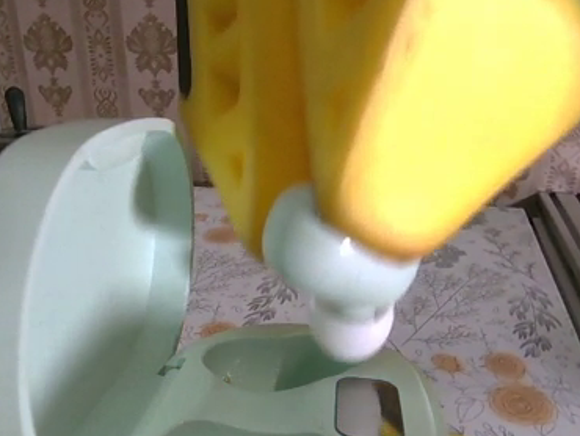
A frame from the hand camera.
### Pixel (14, 345) or the earbud at (347, 294), which one's closer?
pixel (14, 345)

### Which object has the greater depth, pixel (239, 298) or pixel (552, 66)?
pixel (239, 298)

### Depth of pixel (221, 190) minus depth of pixel (347, 63)?
2.4 centimetres

### How far off is the earbud at (347, 294) from pixel (14, 345)?
3.8 centimetres

### Measure how far pixel (347, 63) and pixel (543, 107) are from each other.
2.3 centimetres

### Looking at this photo, what's the depth of pixel (543, 107)?
7.0 centimetres

### How far into the scene is pixel (113, 182), counting from the camera?
8.2 centimetres

